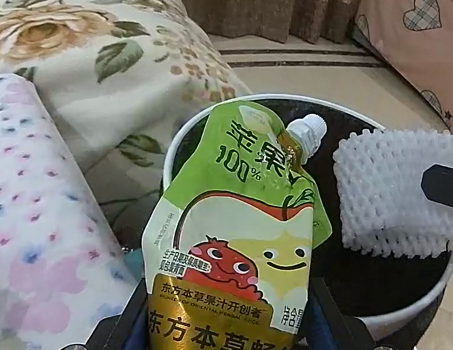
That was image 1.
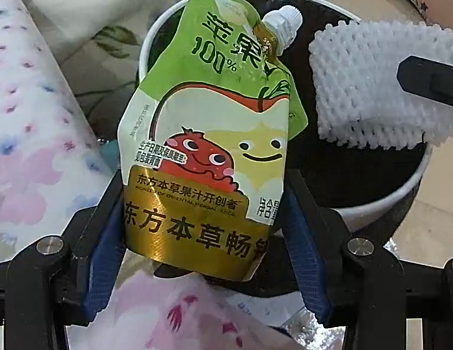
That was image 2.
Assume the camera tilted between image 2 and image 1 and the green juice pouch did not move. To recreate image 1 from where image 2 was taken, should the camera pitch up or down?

up

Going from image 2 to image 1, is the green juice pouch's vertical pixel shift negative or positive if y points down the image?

positive

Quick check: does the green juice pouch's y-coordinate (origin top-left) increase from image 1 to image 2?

no

